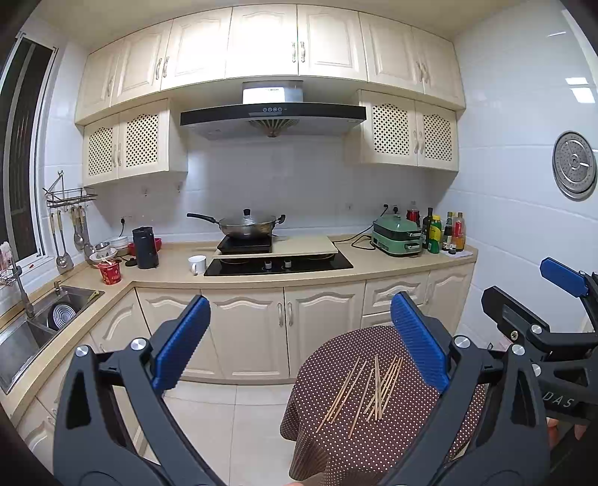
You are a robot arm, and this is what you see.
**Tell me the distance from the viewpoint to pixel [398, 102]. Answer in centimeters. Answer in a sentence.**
I'd say 113.7 cm.

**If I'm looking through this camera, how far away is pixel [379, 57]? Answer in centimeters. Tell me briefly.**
Depth: 95.6 cm.

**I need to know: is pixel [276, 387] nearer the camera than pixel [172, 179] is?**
yes

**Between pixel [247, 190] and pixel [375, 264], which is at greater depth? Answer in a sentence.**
Pixel [247, 190] is the farther one.

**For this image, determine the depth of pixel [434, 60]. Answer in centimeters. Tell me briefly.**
Roughly 97.0 cm.

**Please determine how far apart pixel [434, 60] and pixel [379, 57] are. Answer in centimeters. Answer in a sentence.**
I'd say 42.5 cm.

